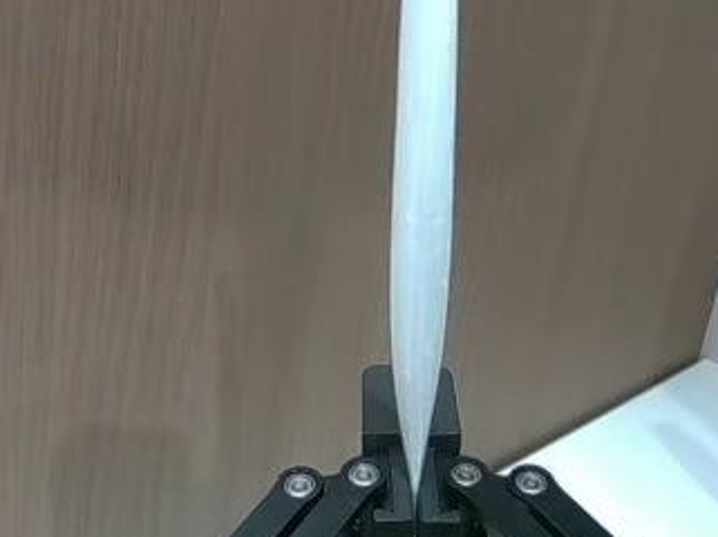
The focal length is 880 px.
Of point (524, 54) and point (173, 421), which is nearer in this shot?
point (173, 421)

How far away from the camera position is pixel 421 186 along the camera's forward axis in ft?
0.514

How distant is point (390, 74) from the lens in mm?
367

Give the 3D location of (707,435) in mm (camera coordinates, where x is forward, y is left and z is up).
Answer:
(683, -269, -128)

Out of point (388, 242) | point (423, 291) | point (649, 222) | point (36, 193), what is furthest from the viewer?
point (649, 222)

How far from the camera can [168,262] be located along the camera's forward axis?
321 mm

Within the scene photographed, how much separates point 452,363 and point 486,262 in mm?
60

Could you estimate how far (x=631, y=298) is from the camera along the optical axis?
641mm

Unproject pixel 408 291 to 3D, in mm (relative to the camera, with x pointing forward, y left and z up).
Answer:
(158, -9, -4)

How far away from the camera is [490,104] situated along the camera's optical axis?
16.76 inches

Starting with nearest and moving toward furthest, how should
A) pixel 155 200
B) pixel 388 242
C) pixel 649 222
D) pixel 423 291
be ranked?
pixel 423 291 → pixel 155 200 → pixel 388 242 → pixel 649 222

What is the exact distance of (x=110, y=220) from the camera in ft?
0.973

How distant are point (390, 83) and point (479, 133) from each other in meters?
0.075

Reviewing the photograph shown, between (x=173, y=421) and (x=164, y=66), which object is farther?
(x=173, y=421)

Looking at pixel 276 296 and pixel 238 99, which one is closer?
pixel 238 99

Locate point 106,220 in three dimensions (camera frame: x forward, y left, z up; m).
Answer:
(0.295, 0.084, 0.016)

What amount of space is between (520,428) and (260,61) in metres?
0.354

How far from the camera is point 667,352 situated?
2.424 ft

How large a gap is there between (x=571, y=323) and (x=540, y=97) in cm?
18.5

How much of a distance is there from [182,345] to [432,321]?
0.199 metres

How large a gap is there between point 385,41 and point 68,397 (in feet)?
0.602

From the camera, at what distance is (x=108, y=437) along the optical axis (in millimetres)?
334

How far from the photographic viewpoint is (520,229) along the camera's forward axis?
1.608ft
